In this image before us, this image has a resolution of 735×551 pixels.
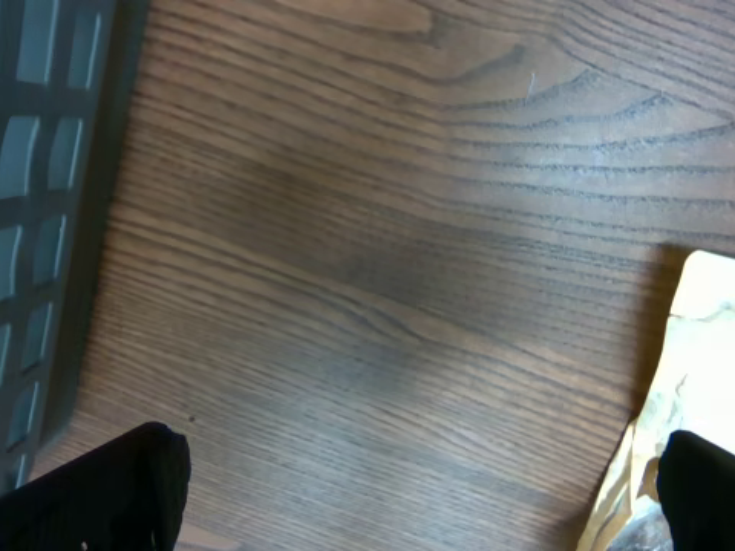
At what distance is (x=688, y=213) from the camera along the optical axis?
0.672 feet

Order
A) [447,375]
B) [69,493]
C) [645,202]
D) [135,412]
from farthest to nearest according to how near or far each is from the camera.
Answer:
[135,412] > [447,375] > [645,202] > [69,493]

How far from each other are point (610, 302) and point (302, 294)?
0.144m

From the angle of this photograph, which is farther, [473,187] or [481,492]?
[481,492]

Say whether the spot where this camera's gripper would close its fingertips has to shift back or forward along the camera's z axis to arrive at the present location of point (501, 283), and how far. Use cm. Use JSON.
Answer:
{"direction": "forward", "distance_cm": 13.1}

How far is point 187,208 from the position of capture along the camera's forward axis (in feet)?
0.790

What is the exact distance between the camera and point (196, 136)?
232 millimetres

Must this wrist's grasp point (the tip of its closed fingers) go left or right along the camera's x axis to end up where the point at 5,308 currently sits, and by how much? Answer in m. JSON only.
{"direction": "left", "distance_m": 0.133}

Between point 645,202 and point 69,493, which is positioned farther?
point 645,202

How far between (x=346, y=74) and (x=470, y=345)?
135 millimetres

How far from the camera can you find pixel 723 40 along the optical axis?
0.618ft

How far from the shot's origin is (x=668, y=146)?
20.0 centimetres

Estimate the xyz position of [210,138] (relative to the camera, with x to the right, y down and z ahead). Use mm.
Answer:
(-70, -62, 232)

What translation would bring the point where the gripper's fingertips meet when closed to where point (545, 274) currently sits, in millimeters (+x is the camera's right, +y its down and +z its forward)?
(73, -34, 126)

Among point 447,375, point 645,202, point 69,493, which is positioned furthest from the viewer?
point 447,375

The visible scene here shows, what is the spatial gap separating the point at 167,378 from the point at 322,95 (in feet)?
0.526

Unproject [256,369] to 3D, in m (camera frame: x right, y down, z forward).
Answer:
(-0.054, 0.047, 0.254)

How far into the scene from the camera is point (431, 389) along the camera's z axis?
0.242 metres

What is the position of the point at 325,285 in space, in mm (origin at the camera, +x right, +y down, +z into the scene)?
(-19, 5, 239)

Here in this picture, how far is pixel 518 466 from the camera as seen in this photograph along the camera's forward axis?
24.4 centimetres

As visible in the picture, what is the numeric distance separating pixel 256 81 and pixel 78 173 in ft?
0.262

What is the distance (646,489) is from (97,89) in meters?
0.288

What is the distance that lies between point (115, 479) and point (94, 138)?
0.166 m

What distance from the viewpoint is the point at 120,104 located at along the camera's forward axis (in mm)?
227

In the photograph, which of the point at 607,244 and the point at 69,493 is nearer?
the point at 69,493

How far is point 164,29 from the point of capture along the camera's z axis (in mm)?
224

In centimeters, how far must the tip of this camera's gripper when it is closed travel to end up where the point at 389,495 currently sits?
18.3
